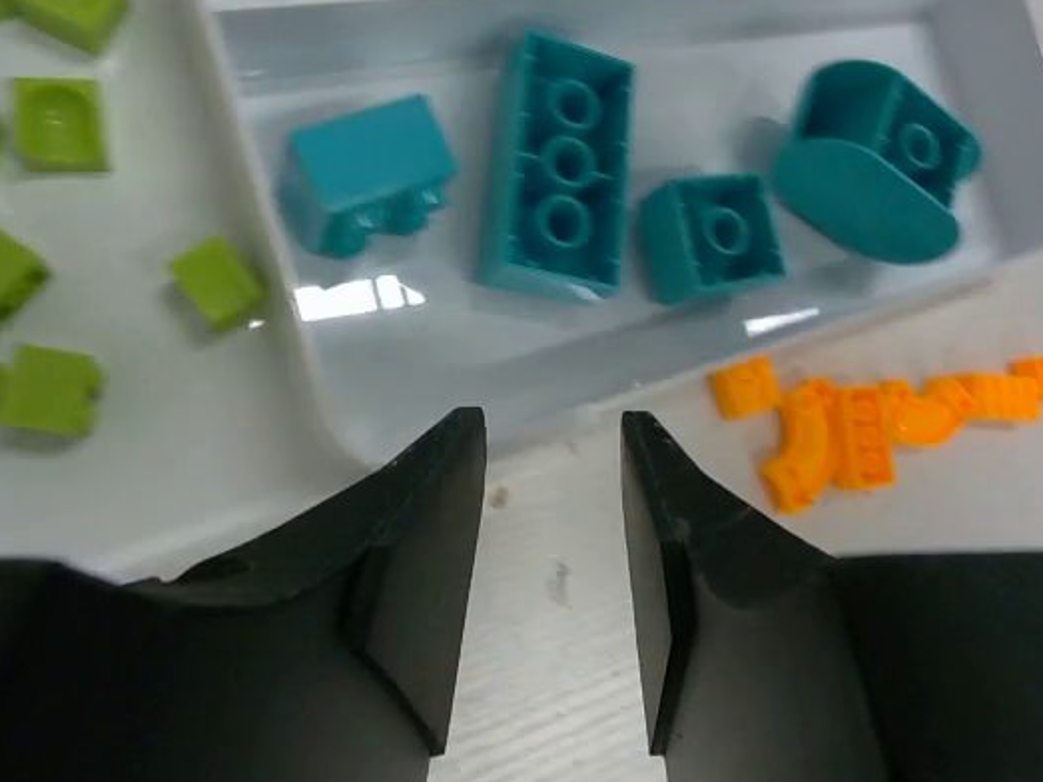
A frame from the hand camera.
Query: Looking at the small lime brick @ (210, 272), how wide is it?
Result: About 0.018 m, judging by the image.
Query: Depth estimate for the small lime brick @ (210, 272), please.
Result: The depth is 0.165 m.
